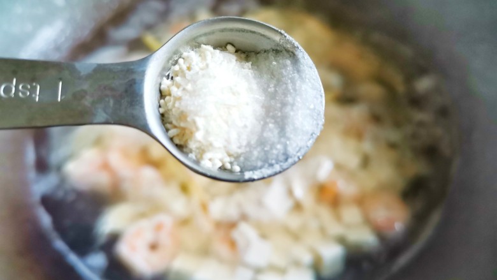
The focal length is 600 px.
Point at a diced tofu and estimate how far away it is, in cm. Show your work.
Location: (252, 246)
Edges: (237, 225), (265, 266)
Size in pixels = √((265 - 237)² + (266 - 225)²) = 50 px
Actual size ≈ 2.3 cm
Depth = focal length · actual size / size in pixels = 600 · 2.3 / 50 = 27.6 cm
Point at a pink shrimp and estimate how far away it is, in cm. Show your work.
Location: (149, 245)
Edges: (124, 264), (174, 225)
Size in pixels = √((174 - 124)² + (264 - 225)²) = 63 px
Actual size ≈ 2.9 cm
Depth = focal length · actual size / size in pixels = 600 · 2.9 / 63 = 27.6 cm
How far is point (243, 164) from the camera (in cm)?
21.7
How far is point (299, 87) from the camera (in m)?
0.221
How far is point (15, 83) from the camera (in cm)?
21.4
